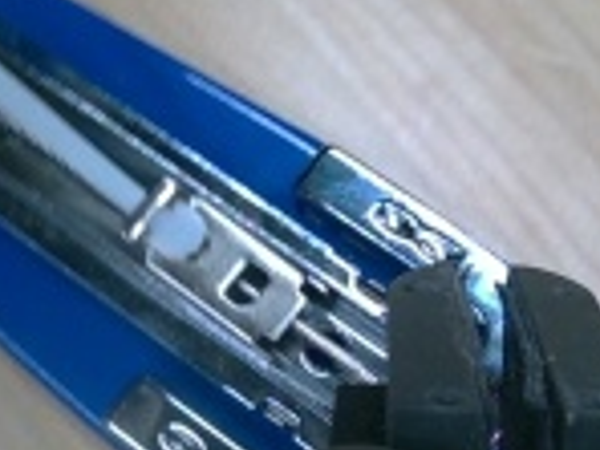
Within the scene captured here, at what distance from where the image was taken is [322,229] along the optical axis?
0.127m

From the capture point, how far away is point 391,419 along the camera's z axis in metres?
0.074

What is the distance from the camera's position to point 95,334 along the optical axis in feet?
0.411

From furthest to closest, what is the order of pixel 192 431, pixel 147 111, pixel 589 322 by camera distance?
pixel 147 111 > pixel 192 431 > pixel 589 322

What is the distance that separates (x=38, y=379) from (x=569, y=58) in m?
0.104

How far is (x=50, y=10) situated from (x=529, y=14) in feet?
0.269

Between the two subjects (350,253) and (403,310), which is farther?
(350,253)

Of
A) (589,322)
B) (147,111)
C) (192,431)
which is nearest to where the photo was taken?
(589,322)

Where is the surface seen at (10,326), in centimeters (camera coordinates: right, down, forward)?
(-4.0, 1.5, 12.9)

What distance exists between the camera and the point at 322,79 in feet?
0.521

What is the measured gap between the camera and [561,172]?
0.146 metres

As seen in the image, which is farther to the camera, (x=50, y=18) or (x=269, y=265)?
(x=50, y=18)

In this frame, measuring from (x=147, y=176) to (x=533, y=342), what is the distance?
6.6 centimetres

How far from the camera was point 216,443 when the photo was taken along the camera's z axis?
0.113 m

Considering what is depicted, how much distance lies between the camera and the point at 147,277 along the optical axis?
12.5 centimetres

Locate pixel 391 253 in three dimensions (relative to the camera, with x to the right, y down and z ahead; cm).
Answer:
(1.3, 0.4, 12.1)

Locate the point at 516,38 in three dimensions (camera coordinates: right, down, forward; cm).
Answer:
(3.9, -3.3, 15.7)

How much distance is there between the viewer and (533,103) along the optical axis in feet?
0.497

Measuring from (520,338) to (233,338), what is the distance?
4.4 centimetres

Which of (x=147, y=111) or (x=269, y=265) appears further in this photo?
(x=147, y=111)

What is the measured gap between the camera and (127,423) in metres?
0.119

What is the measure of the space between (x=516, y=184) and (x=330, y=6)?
48 mm
